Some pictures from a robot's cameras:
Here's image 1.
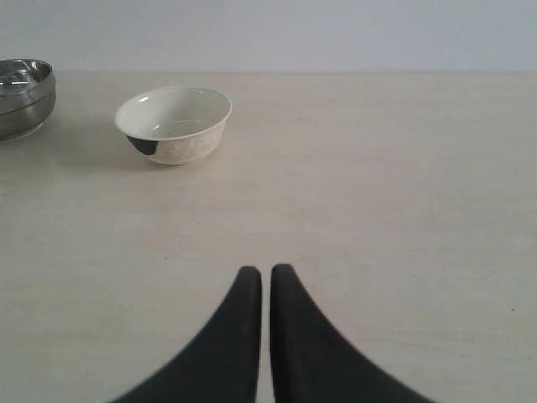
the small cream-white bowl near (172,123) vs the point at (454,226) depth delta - 13cm
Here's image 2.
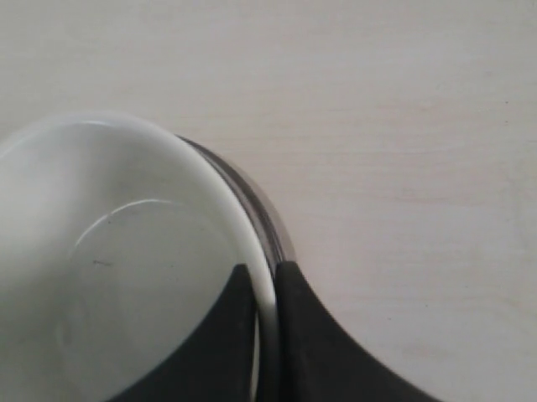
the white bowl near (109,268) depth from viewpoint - 16cm
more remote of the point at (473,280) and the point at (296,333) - the point at (473,280)
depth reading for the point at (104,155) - 14cm
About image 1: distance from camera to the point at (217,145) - 46cm
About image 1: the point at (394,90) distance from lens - 60cm
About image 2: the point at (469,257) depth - 17cm
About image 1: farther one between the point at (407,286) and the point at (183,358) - the point at (407,286)
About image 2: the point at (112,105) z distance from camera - 26cm
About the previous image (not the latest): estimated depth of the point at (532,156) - 45cm
